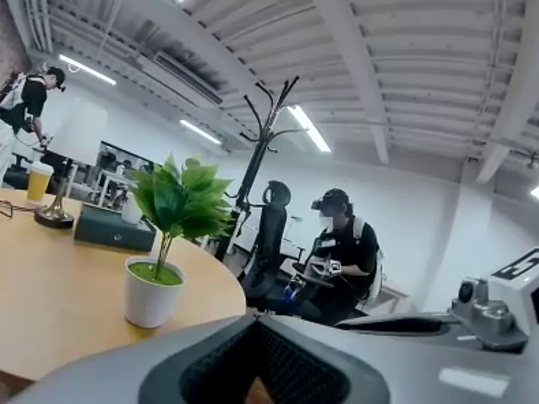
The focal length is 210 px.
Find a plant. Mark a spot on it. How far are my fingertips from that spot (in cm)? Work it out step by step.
Where the fingertips would meet: at (265, 309), depth ≈ 11.0 cm
Plant: at (184, 202), depth ≈ 29.7 cm
Ahead = object depth − fingertip depth = 29.7 − 11.0 = 18.7 cm
Right of the fingertips ≈ -10.6 cm
Down from the fingertips ≈ -7.1 cm
Distance = √(ahead² + right² + down²) = √(18.7² + (-10.6)² + (-7.1)²) = 22.6 cm
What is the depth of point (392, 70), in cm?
169.1
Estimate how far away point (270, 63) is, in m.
2.42
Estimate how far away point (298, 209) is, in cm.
400.9
